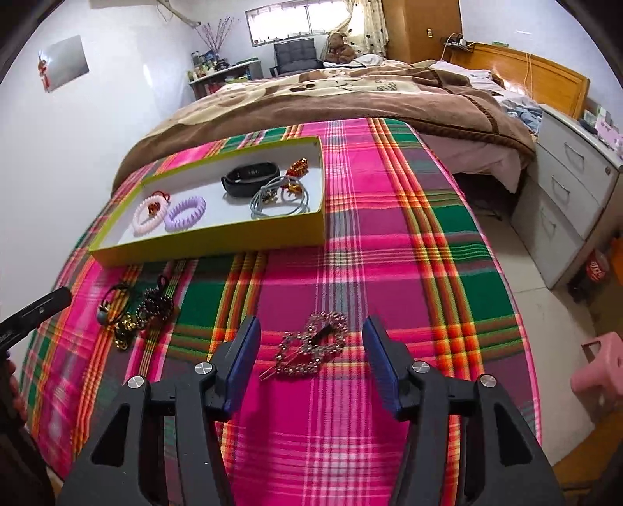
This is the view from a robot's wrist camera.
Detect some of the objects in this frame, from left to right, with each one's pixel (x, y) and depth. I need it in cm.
- pink spiral hair tie: [139, 229]; 24.0 cm
- purple spiral hair tie: [197, 202]; 24.6 cm
- yellow shallow box: [226, 225]; 16.7 cm
- black fitness tracker: [245, 181]; 26.5 cm
- brown blanket: [439, 103]; 58.7 cm

